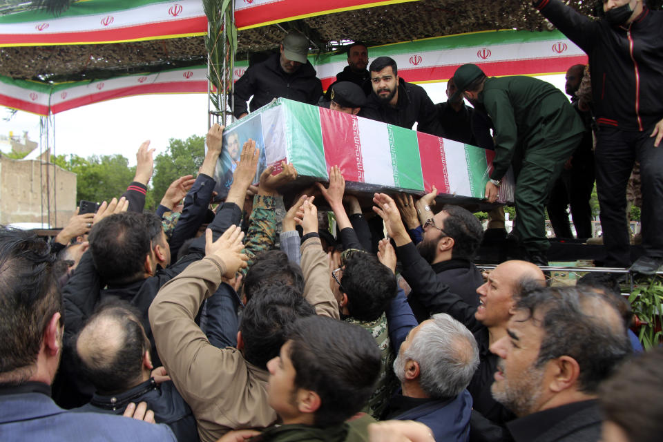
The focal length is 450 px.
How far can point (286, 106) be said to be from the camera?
262 centimetres

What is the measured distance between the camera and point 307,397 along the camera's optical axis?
1.18m

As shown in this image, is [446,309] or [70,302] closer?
[70,302]

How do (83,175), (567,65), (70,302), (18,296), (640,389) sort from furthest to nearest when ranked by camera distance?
1. (83,175)
2. (567,65)
3. (70,302)
4. (18,296)
5. (640,389)

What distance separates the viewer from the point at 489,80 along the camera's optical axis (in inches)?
140

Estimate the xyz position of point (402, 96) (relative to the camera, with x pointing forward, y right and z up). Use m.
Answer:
(3.93, 0.63, 1.10)

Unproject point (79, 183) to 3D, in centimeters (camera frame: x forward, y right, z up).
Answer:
(3372, -1904, 285)

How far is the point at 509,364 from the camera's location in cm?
136

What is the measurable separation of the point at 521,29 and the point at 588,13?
77 centimetres

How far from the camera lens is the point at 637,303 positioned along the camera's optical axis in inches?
105

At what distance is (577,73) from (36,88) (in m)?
7.49

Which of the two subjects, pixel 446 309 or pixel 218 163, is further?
pixel 218 163

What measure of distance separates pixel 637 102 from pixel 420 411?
2563 millimetres

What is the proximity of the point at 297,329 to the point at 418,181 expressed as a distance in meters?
2.17

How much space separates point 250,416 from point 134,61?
228 inches

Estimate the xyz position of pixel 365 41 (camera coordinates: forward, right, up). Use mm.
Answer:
(5211, 400, 2103)

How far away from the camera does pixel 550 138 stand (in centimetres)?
344

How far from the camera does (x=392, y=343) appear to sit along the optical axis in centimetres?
213

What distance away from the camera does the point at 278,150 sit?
2611mm

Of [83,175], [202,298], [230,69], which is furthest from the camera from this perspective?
[83,175]

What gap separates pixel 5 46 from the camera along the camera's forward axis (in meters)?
5.04

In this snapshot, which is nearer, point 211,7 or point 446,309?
point 446,309

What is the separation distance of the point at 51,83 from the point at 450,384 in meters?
7.77
